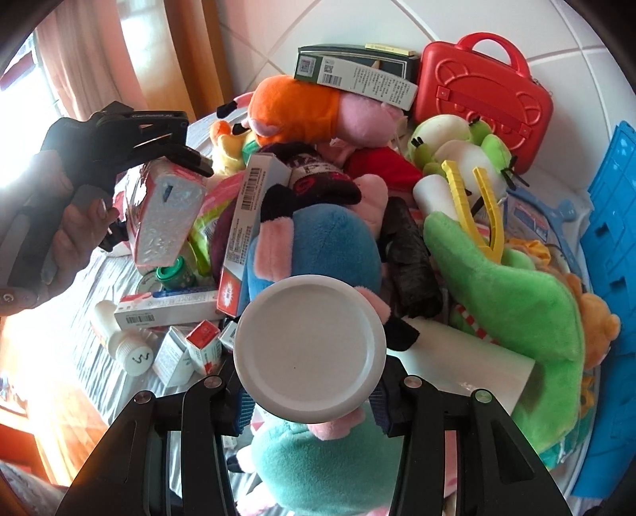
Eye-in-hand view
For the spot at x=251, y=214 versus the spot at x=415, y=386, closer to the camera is the spot at x=415, y=386.
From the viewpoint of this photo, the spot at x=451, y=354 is 11.9 centimeters away.
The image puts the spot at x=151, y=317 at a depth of 21.4 centimeters.
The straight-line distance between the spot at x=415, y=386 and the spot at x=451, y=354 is 6.3 centimeters.
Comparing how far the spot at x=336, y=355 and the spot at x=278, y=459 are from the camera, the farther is the spot at x=278, y=459.
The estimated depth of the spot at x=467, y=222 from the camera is 17.1 centimeters.
